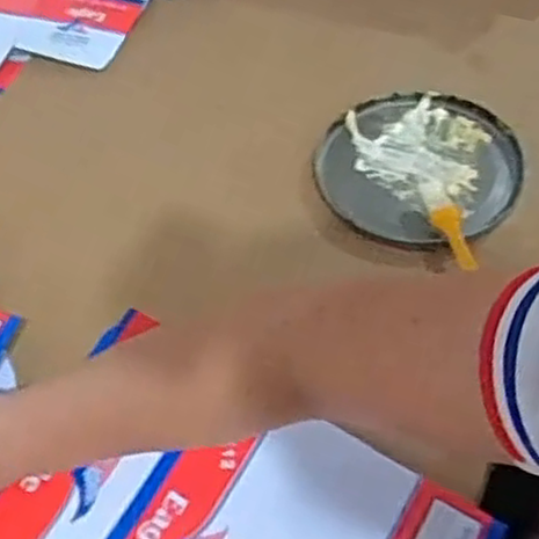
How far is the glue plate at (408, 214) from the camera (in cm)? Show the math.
Opposite edges: (311, 170), (524, 170)
Physical size ≈ 18.5 cm
Size in pixels = 524 − 311 = 213 px
Focal length ≈ 830 px
Distance from the camera = focal length × physical size ÷ size in pixels = 830 × 18.5 ÷ 213 = 72.1 cm
